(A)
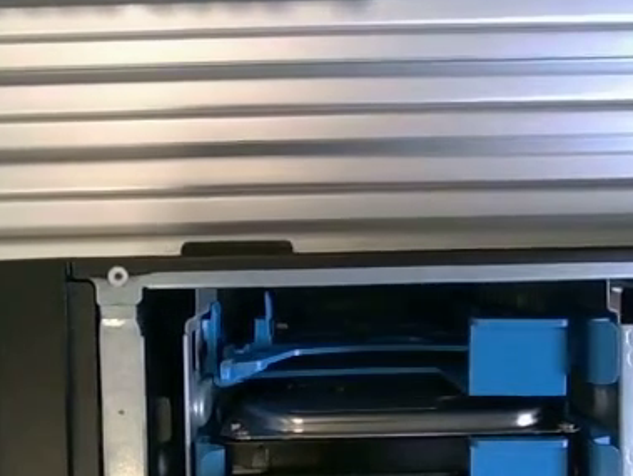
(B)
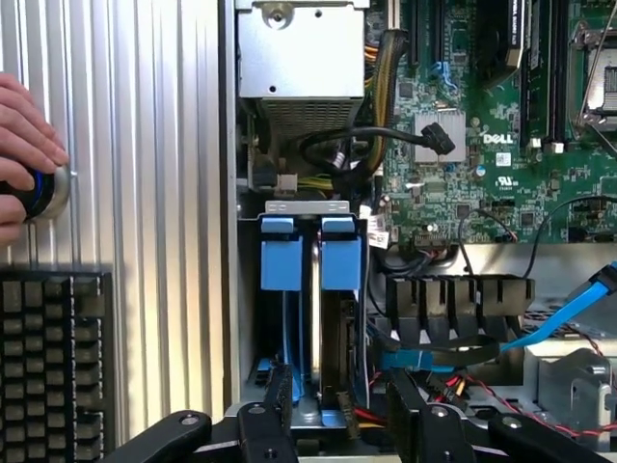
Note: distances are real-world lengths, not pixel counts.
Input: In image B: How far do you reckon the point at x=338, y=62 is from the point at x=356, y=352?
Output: 15.3 centimeters
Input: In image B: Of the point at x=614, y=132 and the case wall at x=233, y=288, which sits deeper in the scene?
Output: the point at x=614, y=132
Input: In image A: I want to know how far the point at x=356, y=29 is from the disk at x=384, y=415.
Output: 22.3 centimeters
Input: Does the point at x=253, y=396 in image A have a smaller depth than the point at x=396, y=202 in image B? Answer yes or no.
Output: yes
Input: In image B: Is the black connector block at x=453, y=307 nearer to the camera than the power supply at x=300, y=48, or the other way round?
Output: the power supply
